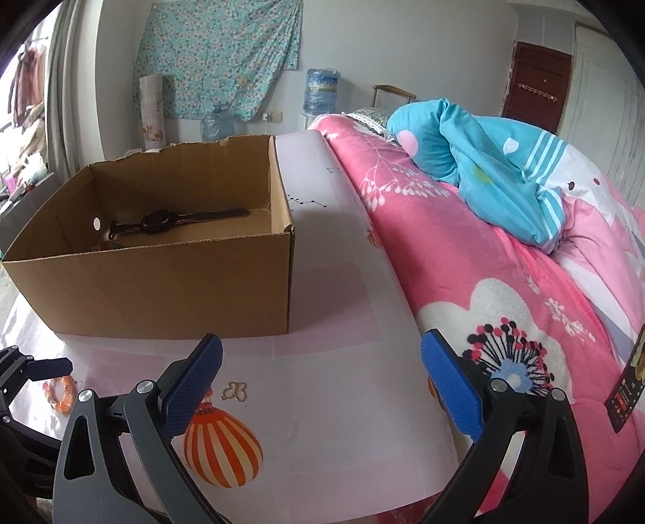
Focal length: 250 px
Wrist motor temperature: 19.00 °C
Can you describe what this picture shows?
A gripper's dark jaws with blue pads reach over a table holding an open cardboard box with a black watch in it, beside a bed with pink floral bedding and a blue blanket.
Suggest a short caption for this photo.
Robot gripper at work in a bedroom
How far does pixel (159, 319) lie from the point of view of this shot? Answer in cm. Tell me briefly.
Maybe 16.5 cm.
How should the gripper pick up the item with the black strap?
Gently, by its strap
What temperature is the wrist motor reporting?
The wrist motor is reporting 19.00 °C.
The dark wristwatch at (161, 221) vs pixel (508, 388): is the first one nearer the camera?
no
